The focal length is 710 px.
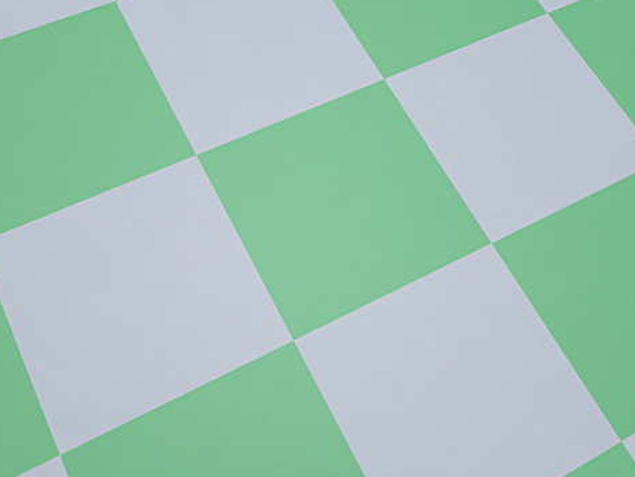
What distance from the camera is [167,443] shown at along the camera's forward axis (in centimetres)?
16.0

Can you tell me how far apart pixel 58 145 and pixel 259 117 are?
53 mm

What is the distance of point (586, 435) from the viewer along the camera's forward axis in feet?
0.534

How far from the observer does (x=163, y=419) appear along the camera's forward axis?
0.163 m

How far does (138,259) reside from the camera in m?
0.179

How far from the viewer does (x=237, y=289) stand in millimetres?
177

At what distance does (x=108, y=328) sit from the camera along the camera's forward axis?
172 millimetres

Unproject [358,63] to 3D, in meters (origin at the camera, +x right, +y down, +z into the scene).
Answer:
(0.012, -0.050, 0.207)

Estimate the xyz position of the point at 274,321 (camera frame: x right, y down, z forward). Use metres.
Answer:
(-0.010, 0.020, 0.173)

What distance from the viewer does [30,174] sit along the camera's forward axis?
18.9cm

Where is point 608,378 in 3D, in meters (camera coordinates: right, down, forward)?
(0.071, 0.034, 0.169)

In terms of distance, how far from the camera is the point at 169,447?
16.0 centimetres

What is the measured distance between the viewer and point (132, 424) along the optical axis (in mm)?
162
